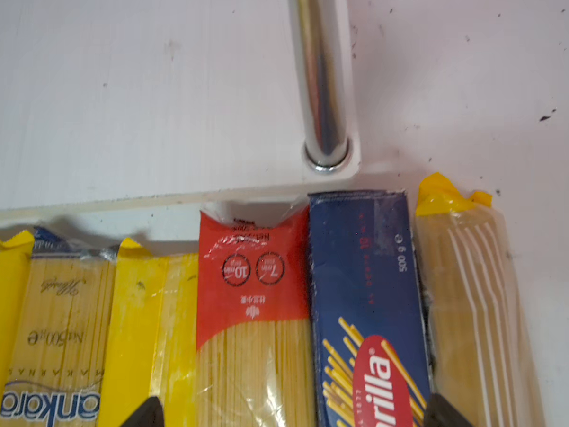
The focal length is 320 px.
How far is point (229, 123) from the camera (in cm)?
21.3
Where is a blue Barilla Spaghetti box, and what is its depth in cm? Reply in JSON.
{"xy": [368, 320], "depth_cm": 20.2}
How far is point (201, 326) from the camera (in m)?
0.22
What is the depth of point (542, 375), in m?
0.21
